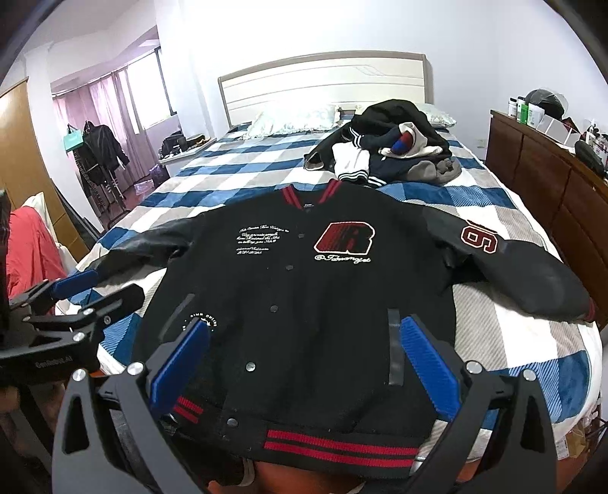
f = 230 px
Of the jacket located at [315, 296] and the surface at [319, 255], the lower depth value goes to the jacket located at [315, 296].
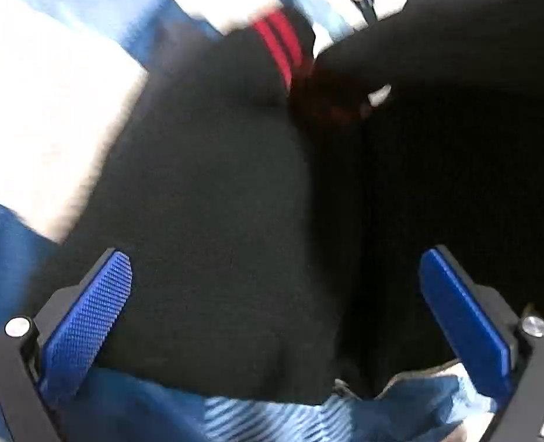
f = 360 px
Of the surface at [311, 9] and the surface at [242, 422], the lower depth value goes to the surface at [242, 422].
